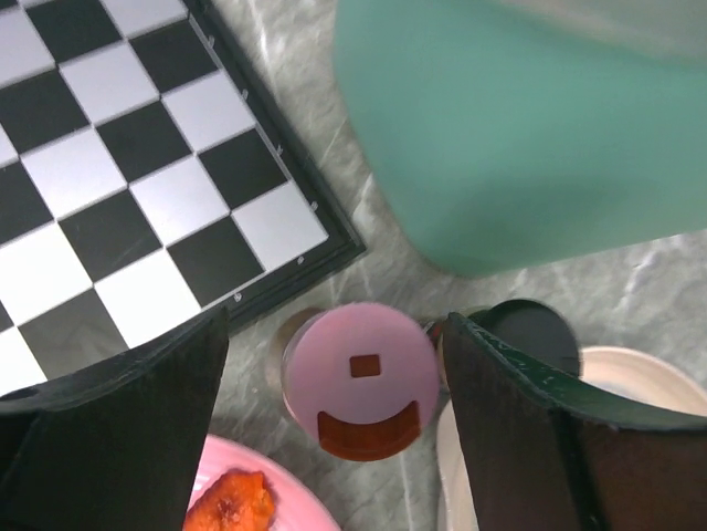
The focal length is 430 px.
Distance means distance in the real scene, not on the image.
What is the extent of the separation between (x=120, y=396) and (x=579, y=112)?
0.11 meters

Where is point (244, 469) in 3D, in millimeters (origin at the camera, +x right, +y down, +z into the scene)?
(-50, 94, 201)

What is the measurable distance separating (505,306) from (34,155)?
0.726 ft

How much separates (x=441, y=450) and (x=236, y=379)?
4.27 inches

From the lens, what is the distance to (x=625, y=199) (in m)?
0.11

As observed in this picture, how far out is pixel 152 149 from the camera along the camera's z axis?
214mm

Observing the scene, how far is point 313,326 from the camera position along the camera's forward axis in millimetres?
129

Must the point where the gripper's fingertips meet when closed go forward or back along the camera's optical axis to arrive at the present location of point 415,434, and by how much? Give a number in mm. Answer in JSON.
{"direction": "back", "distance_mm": 20}

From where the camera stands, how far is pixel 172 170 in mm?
215

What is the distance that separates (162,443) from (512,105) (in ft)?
0.40

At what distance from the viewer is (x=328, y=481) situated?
222mm

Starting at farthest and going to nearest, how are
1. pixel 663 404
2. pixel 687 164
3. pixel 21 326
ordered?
pixel 663 404 > pixel 21 326 > pixel 687 164

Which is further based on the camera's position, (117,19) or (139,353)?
(117,19)

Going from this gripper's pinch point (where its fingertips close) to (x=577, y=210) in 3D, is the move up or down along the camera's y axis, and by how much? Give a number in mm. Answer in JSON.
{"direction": "up", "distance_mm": 35}

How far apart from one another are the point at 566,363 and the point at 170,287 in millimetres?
171

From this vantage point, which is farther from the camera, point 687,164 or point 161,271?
point 161,271

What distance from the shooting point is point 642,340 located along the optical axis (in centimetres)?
27.1

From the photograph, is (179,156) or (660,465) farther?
(179,156)

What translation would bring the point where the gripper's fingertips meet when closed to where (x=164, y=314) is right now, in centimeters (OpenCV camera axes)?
(-8.2, 0.4, 5.3)

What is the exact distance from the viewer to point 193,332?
119mm

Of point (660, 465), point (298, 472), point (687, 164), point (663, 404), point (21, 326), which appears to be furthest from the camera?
point (663, 404)

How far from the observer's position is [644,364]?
243 mm

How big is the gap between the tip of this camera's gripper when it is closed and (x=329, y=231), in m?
0.08

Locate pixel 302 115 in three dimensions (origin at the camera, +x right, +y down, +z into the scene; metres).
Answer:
(-0.029, -0.090, 0.255)

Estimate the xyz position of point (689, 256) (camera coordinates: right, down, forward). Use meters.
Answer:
(0.228, -0.008, 0.289)

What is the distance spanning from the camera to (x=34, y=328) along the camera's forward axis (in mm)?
191

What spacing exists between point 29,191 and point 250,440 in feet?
0.52
